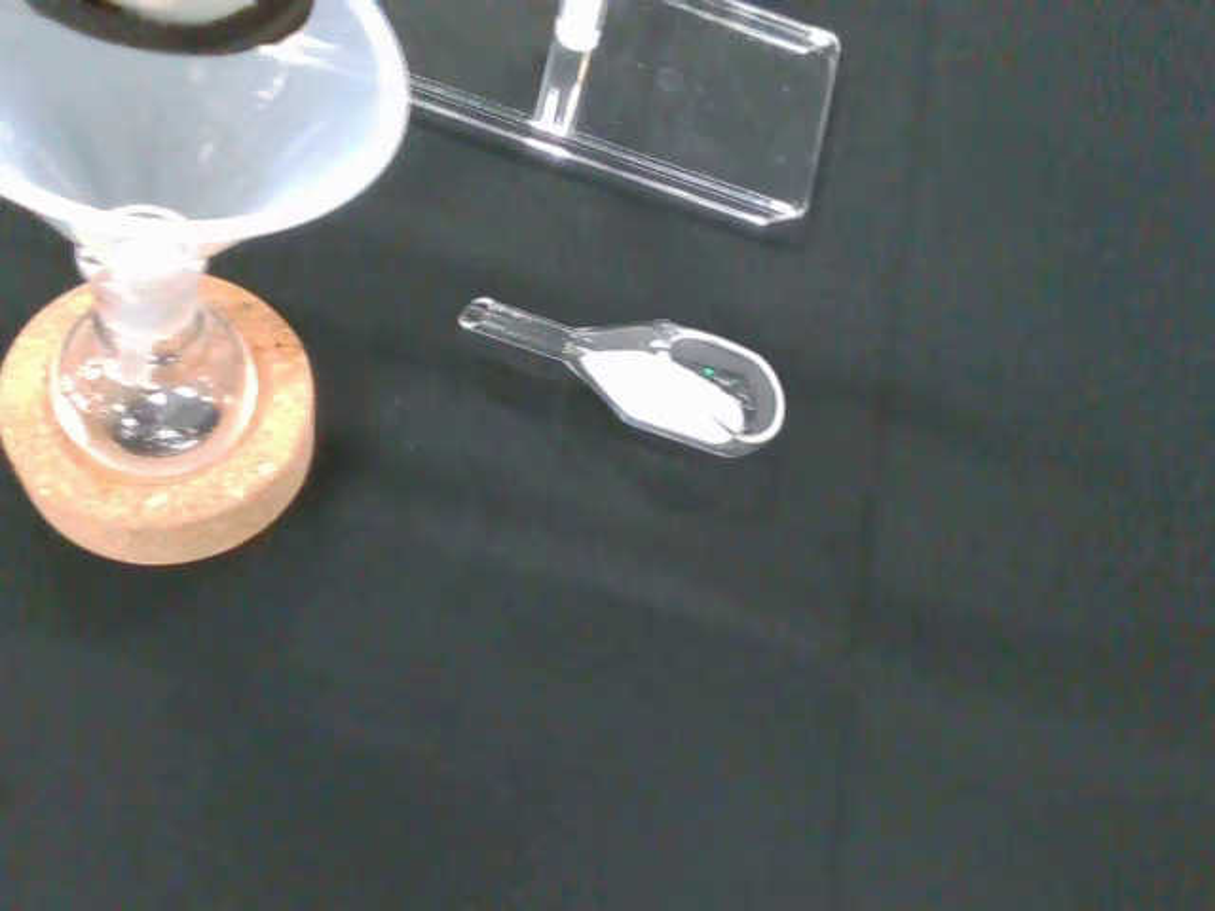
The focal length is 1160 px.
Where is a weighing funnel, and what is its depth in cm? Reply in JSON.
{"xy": [657, 378], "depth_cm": 36.8}
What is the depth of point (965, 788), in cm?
34.9
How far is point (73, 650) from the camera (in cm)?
30.5
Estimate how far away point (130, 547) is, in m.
0.308
